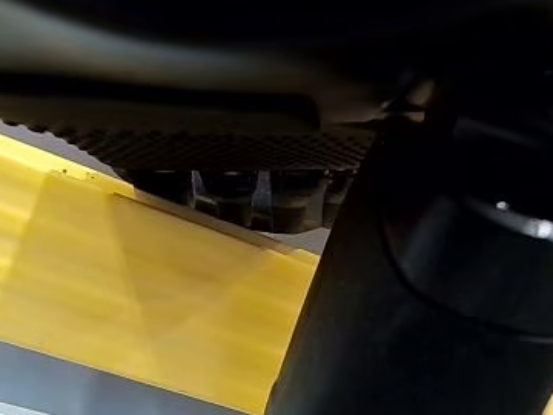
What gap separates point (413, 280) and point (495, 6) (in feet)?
0.111

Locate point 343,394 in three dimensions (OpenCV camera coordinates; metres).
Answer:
(0.011, 0.032, 0.076)

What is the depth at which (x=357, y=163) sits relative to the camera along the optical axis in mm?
79

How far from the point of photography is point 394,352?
6.9cm

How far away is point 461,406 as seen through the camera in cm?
6.4

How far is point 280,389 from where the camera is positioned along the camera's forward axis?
0.296 ft

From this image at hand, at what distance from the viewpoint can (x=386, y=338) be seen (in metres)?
0.070

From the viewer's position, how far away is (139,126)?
6.9 cm

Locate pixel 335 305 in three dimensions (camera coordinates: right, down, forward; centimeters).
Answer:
(1.0, 1.6, 7.7)

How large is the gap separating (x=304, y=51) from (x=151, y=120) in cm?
2.4

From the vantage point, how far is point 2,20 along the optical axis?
0.178 feet

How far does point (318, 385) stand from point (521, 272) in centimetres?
3.9

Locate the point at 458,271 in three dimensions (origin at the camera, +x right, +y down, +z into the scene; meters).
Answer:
(0.024, 0.009, 0.062)

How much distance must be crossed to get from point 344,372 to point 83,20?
0.062m

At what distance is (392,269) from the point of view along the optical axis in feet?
0.219

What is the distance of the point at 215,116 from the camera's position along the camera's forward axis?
65 millimetres

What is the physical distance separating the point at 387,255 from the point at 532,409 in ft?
0.098
